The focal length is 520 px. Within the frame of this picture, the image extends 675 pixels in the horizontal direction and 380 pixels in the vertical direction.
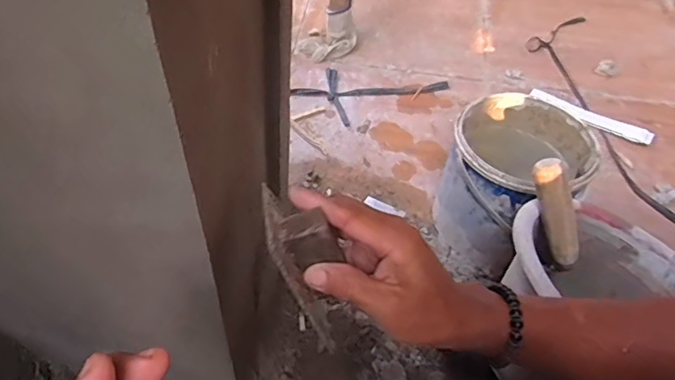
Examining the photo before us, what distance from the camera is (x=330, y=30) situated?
41.64 inches

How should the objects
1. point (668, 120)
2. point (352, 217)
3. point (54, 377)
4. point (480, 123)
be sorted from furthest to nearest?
point (668, 120) → point (480, 123) → point (54, 377) → point (352, 217)

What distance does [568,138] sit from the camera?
79.3cm

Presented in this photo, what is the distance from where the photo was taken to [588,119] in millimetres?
999

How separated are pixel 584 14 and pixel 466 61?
28.7cm

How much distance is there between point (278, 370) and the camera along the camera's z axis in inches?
26.89

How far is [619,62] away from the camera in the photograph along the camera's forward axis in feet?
3.541

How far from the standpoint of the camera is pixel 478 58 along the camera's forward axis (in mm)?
1096

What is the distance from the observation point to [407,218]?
85.9cm

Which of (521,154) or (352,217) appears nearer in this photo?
(352,217)

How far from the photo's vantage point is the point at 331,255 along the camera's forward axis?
0.353 meters

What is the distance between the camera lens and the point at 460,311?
36.3cm

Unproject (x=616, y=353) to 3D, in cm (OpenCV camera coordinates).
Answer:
(18.7, 11.0, 38.6)

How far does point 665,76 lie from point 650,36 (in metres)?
0.110

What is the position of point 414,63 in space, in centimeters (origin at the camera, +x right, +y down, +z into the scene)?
(15.1, -25.6, 107.1)

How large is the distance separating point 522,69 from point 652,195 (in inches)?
12.97

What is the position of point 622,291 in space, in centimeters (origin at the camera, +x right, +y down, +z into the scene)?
(32.7, 11.7, 66.1)

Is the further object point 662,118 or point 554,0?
point 554,0

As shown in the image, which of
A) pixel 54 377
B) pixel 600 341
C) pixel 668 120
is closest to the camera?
pixel 600 341

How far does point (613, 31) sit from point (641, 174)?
37.3 cm

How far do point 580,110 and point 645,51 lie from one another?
0.719 feet

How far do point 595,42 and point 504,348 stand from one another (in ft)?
3.067

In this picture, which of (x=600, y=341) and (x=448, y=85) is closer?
(x=600, y=341)
